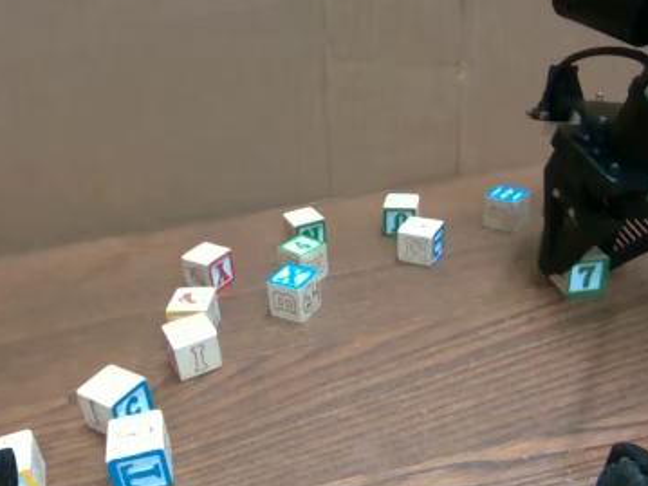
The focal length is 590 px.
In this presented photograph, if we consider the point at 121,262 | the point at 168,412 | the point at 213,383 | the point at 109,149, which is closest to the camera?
the point at 168,412

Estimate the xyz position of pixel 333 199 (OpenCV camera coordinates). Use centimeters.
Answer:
(0.9, -4.6, 64.3)

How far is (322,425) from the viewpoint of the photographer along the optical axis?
341 millimetres

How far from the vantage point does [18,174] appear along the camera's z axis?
0.573m

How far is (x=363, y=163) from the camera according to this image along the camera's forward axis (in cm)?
65.1

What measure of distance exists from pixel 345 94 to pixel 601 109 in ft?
0.876

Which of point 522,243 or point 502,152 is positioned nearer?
point 522,243

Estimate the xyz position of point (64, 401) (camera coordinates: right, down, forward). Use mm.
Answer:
(-172, 105, 372)

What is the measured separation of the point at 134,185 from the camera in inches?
23.79

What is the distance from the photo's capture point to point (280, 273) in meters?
0.441

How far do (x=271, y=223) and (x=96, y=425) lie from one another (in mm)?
302

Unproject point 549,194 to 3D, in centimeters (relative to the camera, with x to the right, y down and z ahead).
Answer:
(15.5, -3.3, 41.9)

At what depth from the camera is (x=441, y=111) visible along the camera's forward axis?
0.647 m

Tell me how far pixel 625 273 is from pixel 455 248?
5.18 inches

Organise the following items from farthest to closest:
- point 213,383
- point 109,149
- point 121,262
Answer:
point 109,149 > point 121,262 > point 213,383

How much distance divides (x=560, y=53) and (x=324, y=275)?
377 millimetres

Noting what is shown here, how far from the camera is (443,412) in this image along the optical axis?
34.5cm

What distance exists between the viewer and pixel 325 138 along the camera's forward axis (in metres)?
0.629

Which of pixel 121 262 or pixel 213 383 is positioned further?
pixel 121 262

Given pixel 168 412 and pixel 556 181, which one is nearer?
pixel 168 412

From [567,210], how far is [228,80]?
342mm

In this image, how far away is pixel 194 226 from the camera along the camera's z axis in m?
0.607

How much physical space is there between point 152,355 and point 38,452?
11.7 centimetres
